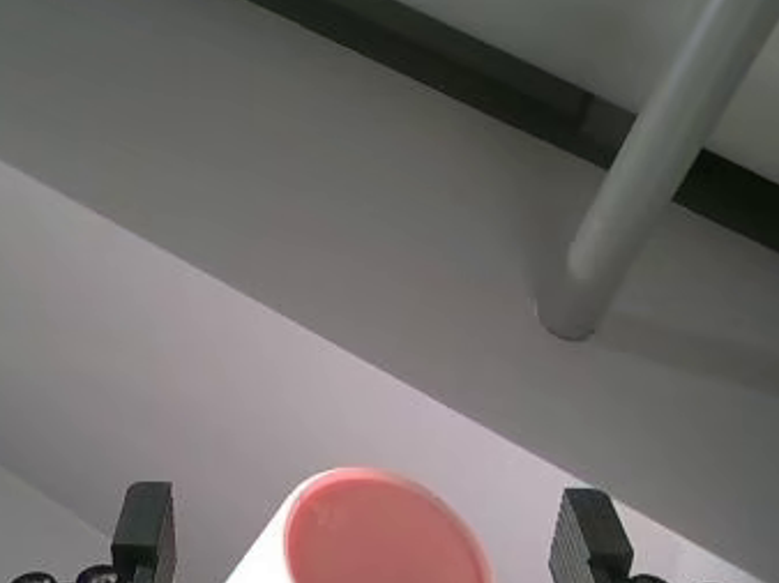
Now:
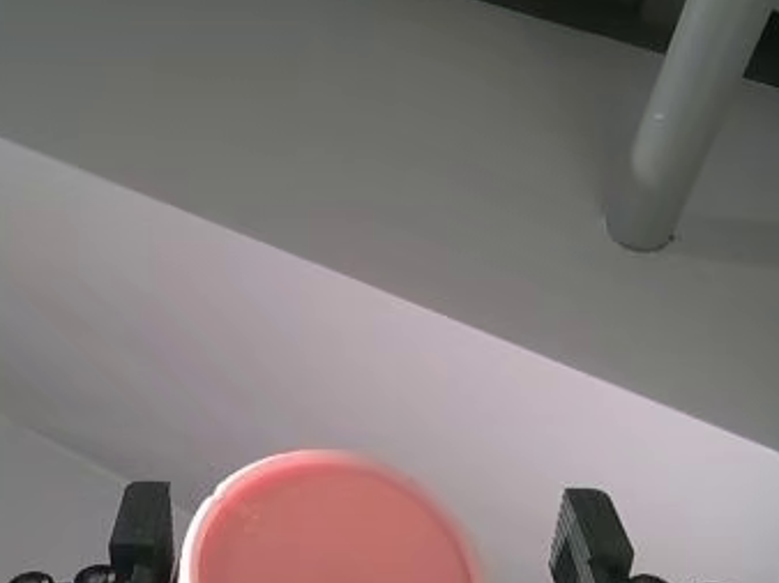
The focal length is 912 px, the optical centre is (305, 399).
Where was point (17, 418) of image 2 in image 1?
out of view
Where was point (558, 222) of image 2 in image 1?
[499, 304]
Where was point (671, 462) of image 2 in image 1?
hidden
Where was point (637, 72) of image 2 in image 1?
[578, 180]
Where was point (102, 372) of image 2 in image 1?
[45, 389]
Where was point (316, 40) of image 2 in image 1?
[294, 107]
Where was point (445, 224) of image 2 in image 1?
[399, 293]
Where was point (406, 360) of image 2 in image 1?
[349, 412]
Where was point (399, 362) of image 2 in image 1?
[342, 414]
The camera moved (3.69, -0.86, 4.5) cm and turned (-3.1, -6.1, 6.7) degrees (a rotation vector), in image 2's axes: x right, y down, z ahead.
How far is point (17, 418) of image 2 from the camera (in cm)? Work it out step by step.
Same point in image 1: out of view, so can't triangulate
Depth: about 119.6 cm
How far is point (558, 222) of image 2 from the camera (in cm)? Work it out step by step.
Same point in image 1: (499, 304)
Lens distortion: small
Corrected for the turn = (499, 304) rotated by (3.1, 6.1, -6.7) degrees = (589, 222)
Shift in x = 589 - 558 = 31 px
Pixels from centre = 589 - 305 = 284 px
Depth = (focal length * move right - pixels from centre * move ahead) / shift = (912 * 3.69 - 284 * 4.5) / 31 = (3365.28 - 1278) / 31 = 2087.28 / 31 = 67.3 cm
